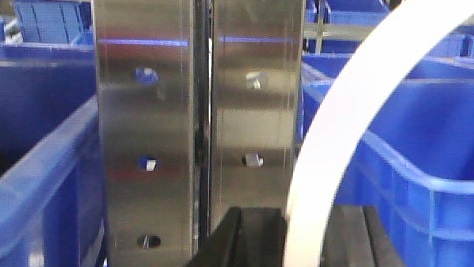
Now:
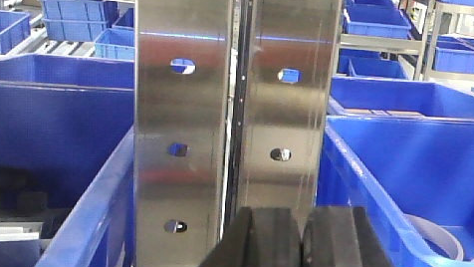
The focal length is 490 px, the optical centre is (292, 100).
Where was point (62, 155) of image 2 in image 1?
[34, 134]
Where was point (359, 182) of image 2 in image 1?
hidden
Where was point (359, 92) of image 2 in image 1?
hidden
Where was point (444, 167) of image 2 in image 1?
[432, 129]
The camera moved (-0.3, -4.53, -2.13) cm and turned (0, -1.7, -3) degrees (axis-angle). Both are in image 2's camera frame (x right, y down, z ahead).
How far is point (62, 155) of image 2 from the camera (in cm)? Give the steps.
Same point in image 1: (34, 134)
Lens distortion: small
Corrected for the turn = (34, 134) rotated by (0, 1.7, 3) degrees = (51, 121)
Disparity in y = 121 - 155 = -34 px
Pixels from centre = 121 - 100 = 21 px
Depth = (focal length * move down - pixels from centre * move ahead) / disparity = (490 * (-4.53) - 21 * (-2.13)) / (-34) = (-2219.7 - (-44.73)) / (-34) = -2174.97 / (-34) = 64.0 cm
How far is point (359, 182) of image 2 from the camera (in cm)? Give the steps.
Same point in image 1: hidden, so can't triangulate
Depth by eye: about 42.1 cm
